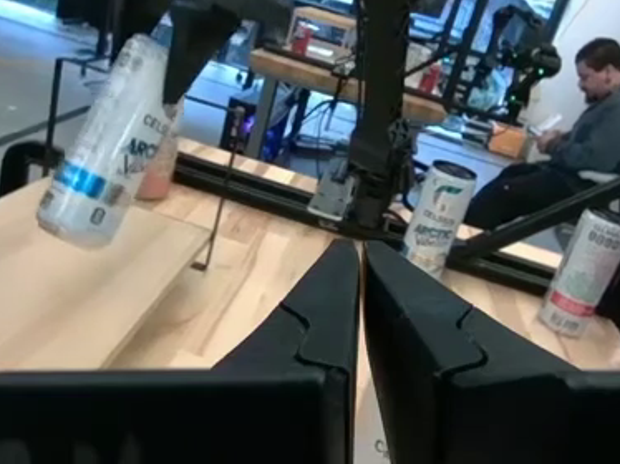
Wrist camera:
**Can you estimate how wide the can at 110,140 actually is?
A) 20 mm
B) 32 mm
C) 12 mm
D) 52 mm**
D

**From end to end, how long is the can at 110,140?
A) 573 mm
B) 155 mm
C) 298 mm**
B

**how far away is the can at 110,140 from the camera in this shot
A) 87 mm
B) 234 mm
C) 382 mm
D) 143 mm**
C

